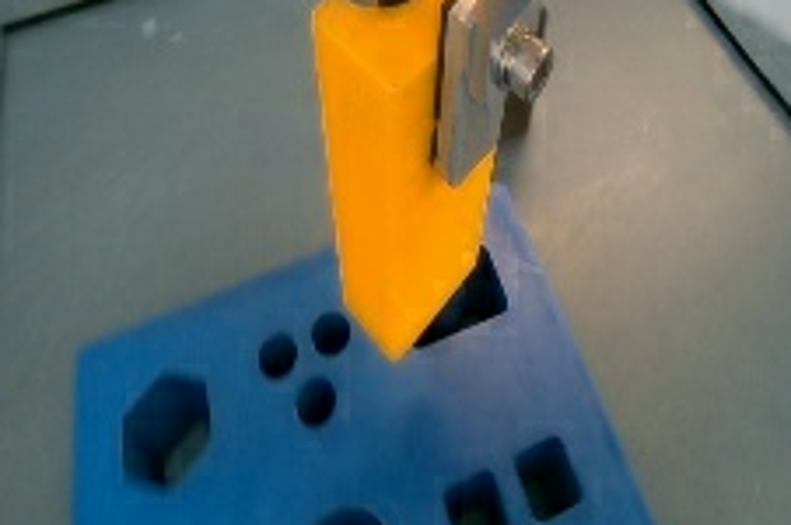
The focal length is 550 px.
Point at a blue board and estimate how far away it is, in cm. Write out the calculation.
Location: (225, 446)
Edge pixels: (78, 430), (610, 430)
Apparent size = 610 - 78 = 532 px
Actual size ≈ 23.7 cm
Distance from the camera = focal length * actual size / apparent size = 550 * 23.7 / 532 = 24.5 cm
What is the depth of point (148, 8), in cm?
45.5
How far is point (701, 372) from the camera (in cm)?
29.7
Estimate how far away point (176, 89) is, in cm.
41.1
